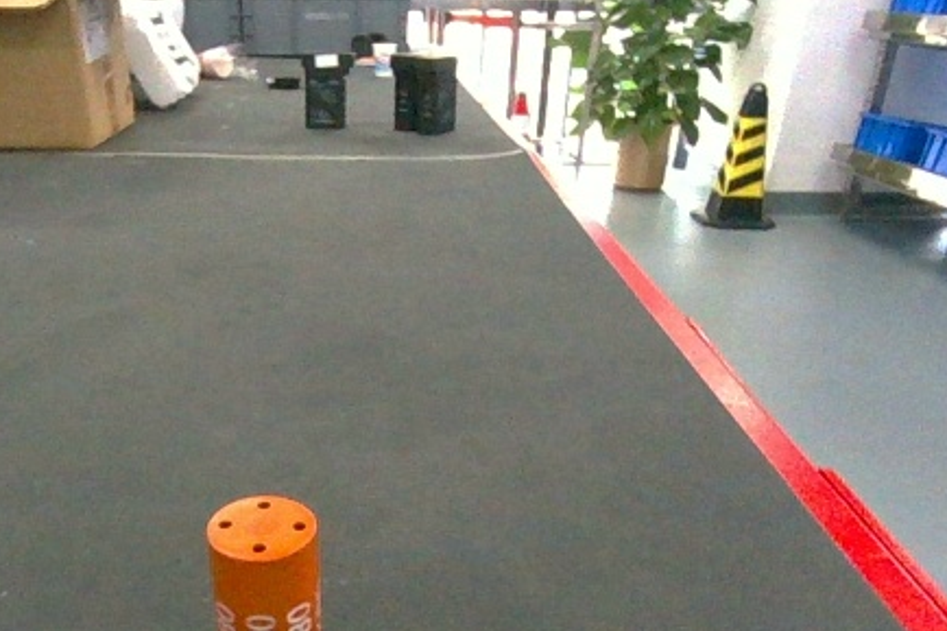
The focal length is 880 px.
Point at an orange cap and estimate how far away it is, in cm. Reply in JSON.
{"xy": [267, 601], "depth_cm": 34.7}
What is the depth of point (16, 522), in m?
0.499
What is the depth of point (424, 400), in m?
0.644
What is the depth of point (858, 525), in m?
0.497
